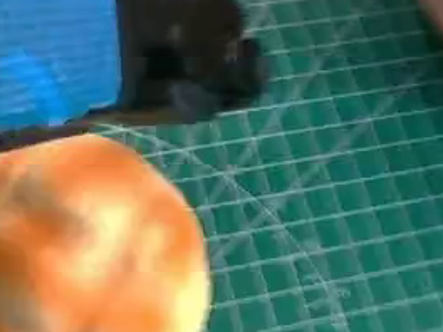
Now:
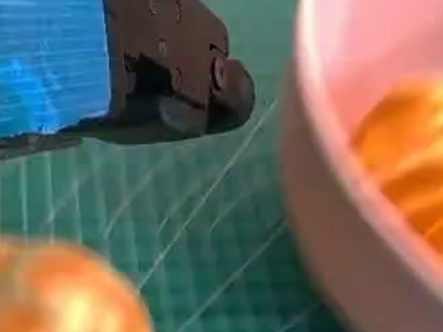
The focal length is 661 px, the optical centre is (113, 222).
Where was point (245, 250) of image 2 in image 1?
[340, 20]
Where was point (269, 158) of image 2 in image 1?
out of view
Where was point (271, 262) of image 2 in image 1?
[369, 29]
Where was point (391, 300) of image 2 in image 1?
out of view
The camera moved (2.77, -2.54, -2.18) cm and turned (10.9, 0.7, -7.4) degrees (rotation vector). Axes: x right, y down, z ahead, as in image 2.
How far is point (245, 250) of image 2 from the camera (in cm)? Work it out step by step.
Match in image 1: (340, 20)
Lens distortion: small
Without the rotation = (340, 20) rotated by (-10.9, -0.7, 7.4) degrees = (339, 180)
Shift in x = 339 - 245 = 94 px
Pixels from centre = 339 - 113 = 226 px
Depth = (focal length * move right - pixels from centre * move ahead) / shift = (661 * 2.77 - 226 * (-2.18)) / 94 = (1830.97 - (-492.68)) / 94 = 2323.65 / 94 = 24.7 cm
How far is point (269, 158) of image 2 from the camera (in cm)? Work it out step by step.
Match in image 1: out of view, so can't triangulate
Depth by eye: about 27.1 cm
